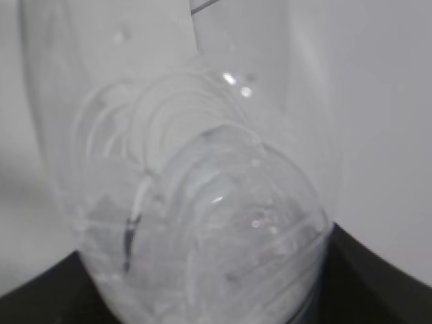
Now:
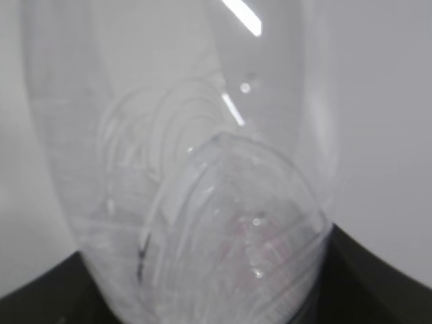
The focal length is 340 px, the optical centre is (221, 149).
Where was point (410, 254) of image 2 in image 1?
out of view
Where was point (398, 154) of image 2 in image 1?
out of view
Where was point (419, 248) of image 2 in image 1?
out of view
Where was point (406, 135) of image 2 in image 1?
out of view
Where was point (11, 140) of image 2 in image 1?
[86, 197]
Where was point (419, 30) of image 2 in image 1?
out of view
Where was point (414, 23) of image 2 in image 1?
out of view
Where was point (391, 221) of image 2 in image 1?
out of view
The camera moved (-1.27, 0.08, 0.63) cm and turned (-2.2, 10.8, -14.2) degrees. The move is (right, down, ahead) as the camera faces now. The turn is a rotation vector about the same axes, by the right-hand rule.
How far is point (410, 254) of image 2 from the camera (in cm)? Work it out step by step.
In image 1: out of view, so can't triangulate
Depth by eye ≈ 30.5 cm
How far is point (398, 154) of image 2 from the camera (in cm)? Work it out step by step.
In image 1: out of view, so can't triangulate
Depth by eye ≈ 30.5 cm
